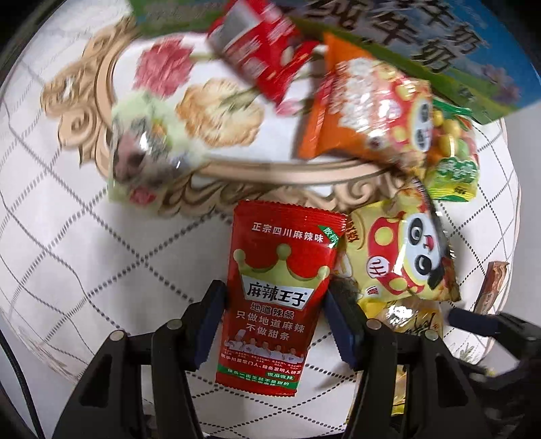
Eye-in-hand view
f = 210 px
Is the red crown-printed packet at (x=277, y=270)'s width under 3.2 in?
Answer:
yes
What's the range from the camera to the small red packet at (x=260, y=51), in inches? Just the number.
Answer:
3.2
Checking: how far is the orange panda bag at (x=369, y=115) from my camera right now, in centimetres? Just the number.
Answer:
8.6
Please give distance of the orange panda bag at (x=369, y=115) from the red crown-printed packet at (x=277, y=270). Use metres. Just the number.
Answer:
0.092
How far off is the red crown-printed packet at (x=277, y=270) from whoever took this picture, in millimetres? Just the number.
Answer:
101
